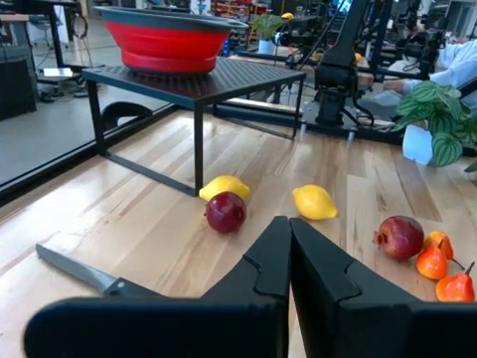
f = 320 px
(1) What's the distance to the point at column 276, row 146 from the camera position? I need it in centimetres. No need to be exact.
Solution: 65 cm
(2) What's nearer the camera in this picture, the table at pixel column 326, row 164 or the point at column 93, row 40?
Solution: the table at pixel column 326, row 164
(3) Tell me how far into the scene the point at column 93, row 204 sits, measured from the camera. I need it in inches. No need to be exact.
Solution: 17 in
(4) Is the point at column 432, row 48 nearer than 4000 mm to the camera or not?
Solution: yes
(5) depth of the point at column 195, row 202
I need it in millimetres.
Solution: 443 mm
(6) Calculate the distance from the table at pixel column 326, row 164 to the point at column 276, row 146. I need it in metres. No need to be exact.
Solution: 0.12 m
